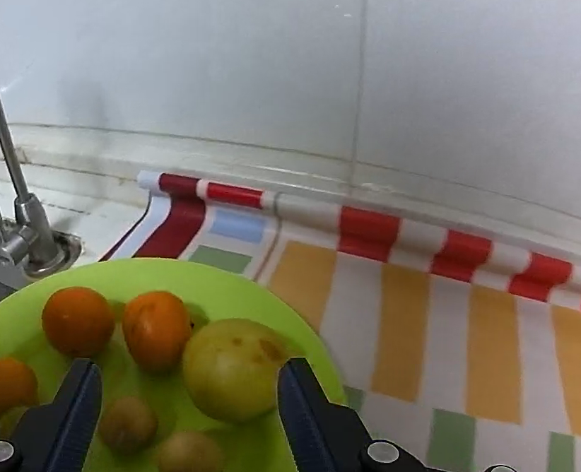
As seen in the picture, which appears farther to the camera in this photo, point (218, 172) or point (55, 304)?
point (218, 172)

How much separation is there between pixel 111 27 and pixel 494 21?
0.262 metres

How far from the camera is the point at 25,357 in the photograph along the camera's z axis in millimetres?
205

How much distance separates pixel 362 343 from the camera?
0.251 meters

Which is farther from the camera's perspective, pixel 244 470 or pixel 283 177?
pixel 283 177

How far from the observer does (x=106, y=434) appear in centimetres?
17.0

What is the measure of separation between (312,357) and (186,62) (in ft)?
0.696

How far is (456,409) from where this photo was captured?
21.7 centimetres

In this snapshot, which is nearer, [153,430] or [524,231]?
[153,430]

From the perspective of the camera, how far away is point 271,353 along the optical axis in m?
0.181

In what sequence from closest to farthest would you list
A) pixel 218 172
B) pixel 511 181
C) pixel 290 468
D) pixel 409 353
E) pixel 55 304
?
pixel 290 468 < pixel 55 304 < pixel 409 353 < pixel 511 181 < pixel 218 172

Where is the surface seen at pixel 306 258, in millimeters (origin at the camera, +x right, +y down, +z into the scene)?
(11, 16, 308)

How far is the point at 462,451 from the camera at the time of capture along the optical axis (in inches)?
7.69

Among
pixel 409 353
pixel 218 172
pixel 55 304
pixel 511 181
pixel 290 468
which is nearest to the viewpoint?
pixel 290 468

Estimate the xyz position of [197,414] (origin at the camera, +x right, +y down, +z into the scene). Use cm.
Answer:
(-4.3, 8.8, 19.8)

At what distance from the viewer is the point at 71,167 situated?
352 mm

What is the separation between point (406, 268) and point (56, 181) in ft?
1.025

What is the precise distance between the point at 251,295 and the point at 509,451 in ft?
0.578

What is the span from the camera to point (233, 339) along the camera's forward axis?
18.1 cm

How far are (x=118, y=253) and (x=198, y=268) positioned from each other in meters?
0.080

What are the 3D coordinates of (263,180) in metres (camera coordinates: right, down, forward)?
(-0.018, -0.039, 0.307)

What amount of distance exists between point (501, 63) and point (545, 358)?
18.3 centimetres

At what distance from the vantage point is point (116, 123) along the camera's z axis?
12.94 inches
